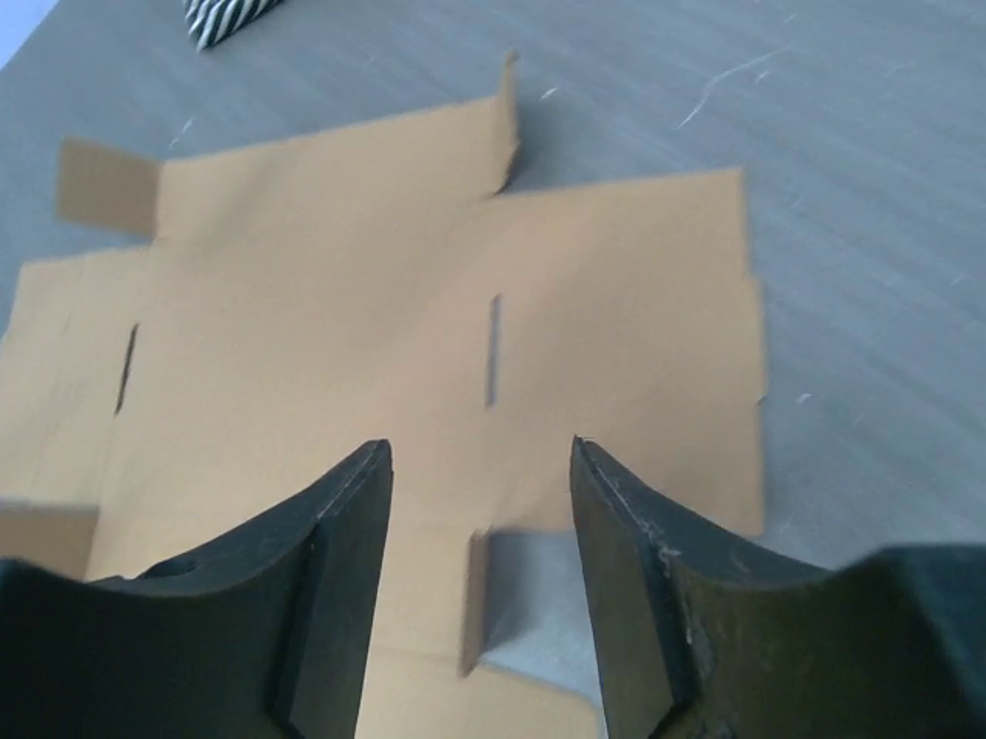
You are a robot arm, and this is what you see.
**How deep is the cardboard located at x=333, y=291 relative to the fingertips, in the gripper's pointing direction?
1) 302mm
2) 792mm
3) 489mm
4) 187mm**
4) 187mm

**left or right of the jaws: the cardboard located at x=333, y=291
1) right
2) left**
2) left

